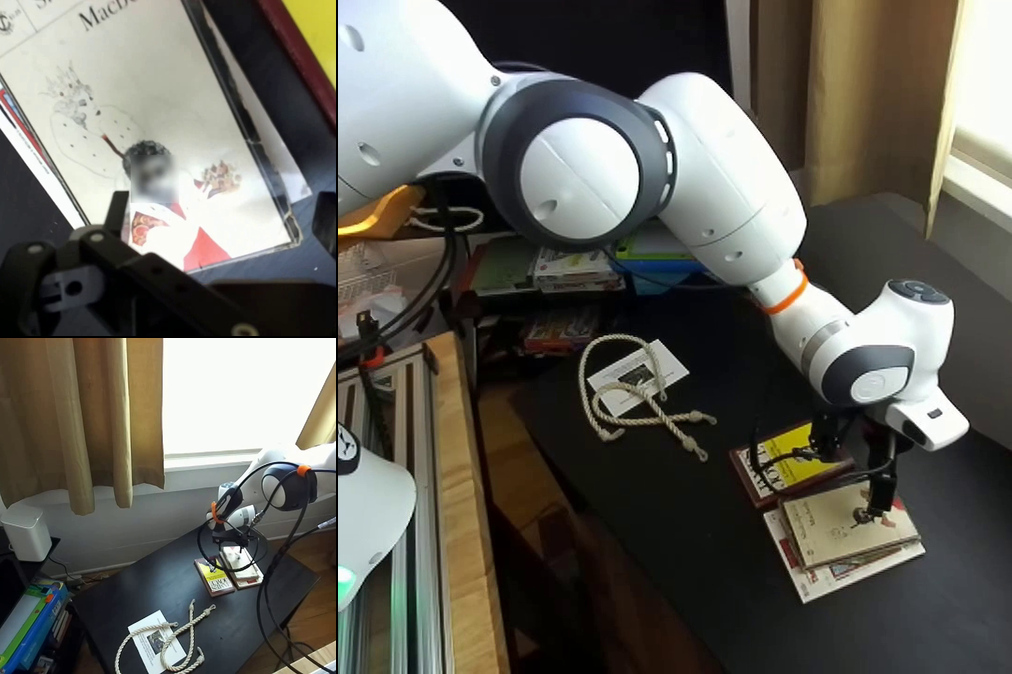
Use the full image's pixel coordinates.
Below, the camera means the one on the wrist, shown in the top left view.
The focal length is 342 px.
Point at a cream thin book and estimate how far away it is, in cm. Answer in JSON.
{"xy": [154, 79], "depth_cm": 17.6}
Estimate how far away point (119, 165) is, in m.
0.195
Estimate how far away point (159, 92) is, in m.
0.178
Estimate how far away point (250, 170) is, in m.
0.182
